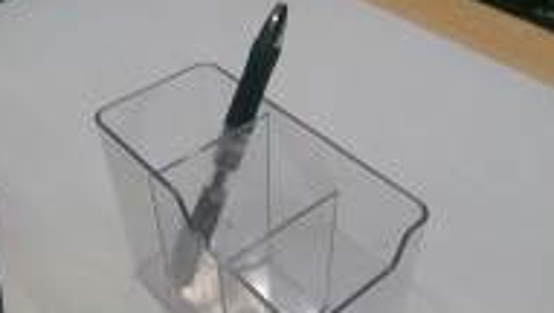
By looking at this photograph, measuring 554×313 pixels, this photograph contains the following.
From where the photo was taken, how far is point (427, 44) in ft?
1.608

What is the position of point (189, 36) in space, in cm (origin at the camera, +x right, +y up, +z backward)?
(-7.0, 9.6, -50.5)

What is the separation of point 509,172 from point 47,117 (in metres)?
0.298

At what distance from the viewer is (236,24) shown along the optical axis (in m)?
0.517

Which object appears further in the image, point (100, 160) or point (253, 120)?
point (100, 160)

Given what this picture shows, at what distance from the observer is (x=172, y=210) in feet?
0.755

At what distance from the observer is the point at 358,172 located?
9.31 inches

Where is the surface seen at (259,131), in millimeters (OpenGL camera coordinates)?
(-8, 10, -266)

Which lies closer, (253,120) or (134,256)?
(253,120)

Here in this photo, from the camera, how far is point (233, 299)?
8.87 inches

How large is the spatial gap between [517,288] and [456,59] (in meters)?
0.206

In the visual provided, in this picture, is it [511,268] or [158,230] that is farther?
[511,268]

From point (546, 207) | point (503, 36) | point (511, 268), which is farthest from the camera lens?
point (503, 36)

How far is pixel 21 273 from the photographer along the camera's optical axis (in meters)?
0.320

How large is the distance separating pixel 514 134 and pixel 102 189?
0.258 metres

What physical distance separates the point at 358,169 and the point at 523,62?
0.321 metres

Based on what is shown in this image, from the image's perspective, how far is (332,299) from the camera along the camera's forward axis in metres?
0.287

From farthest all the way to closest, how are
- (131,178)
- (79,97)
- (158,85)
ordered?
(79,97), (158,85), (131,178)

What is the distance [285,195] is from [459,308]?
0.347 feet

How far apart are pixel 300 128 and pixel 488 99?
228mm

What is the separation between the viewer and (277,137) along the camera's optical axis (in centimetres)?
26.7

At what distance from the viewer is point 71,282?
317mm

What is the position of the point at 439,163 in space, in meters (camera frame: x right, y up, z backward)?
(0.097, -0.005, -0.389)
